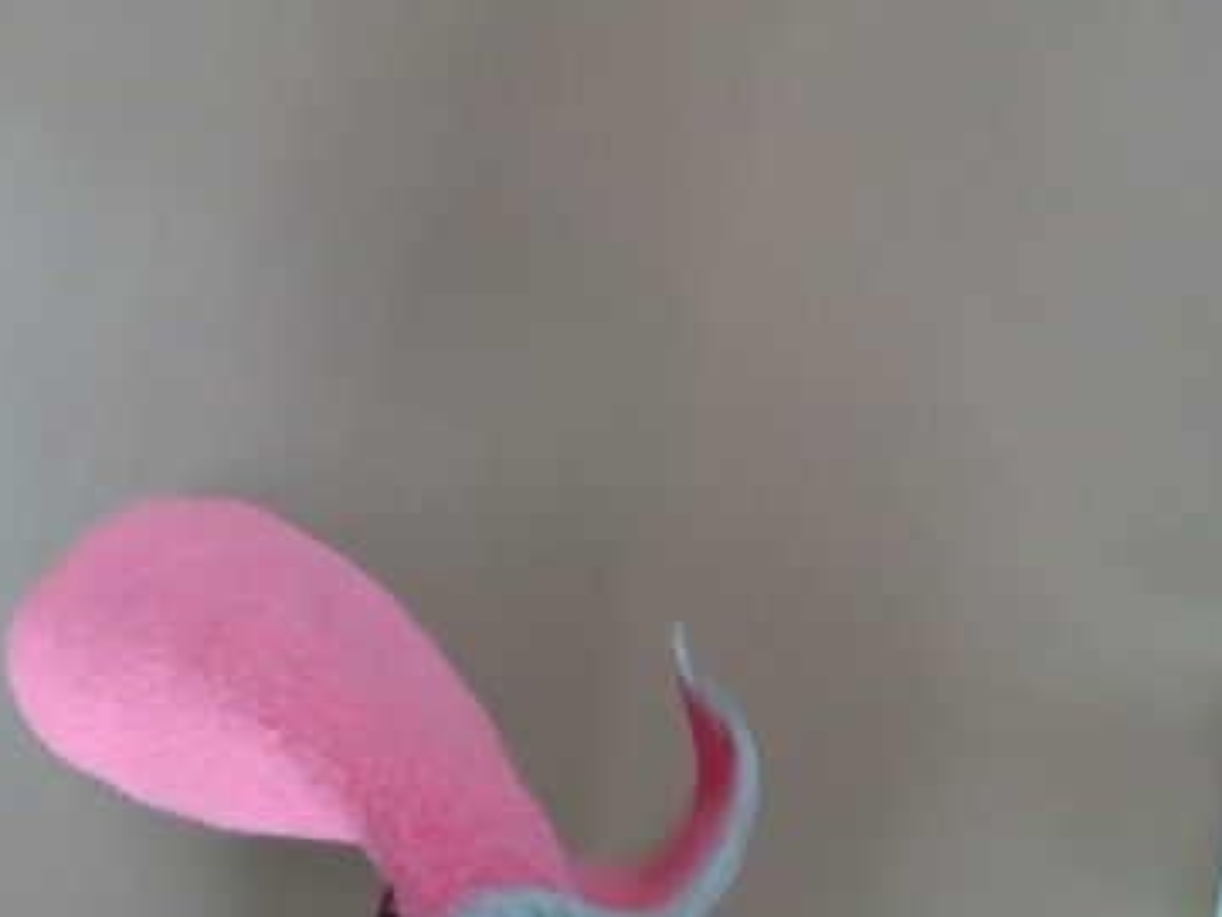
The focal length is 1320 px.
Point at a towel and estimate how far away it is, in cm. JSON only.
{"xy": [361, 728], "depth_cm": 16.6}
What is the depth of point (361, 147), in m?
0.509
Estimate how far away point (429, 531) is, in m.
0.500
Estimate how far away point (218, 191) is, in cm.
49.1
